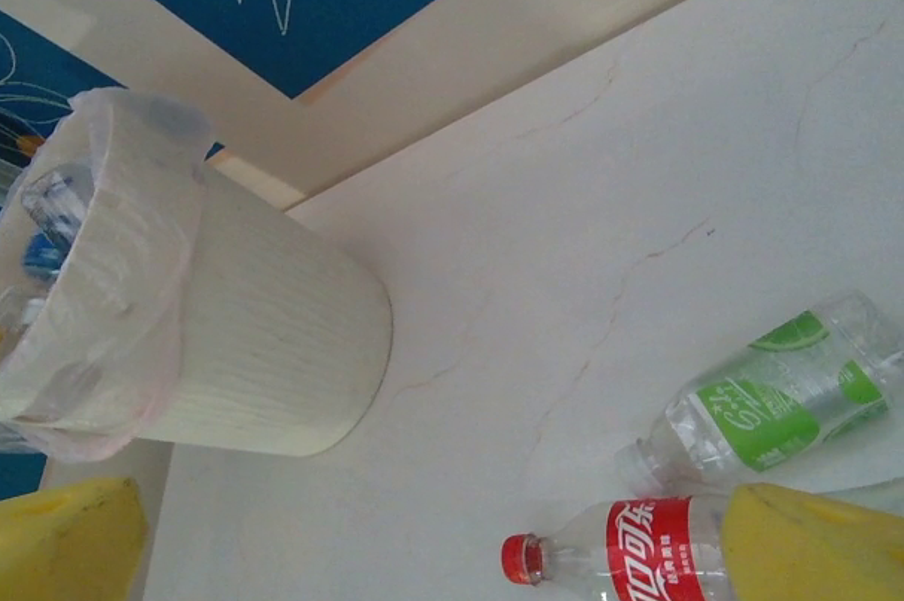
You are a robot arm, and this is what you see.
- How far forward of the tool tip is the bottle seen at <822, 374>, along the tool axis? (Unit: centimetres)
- 17.6 cm
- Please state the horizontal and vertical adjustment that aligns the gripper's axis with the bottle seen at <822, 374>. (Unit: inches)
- right: 7.7 in and down: 3.6 in
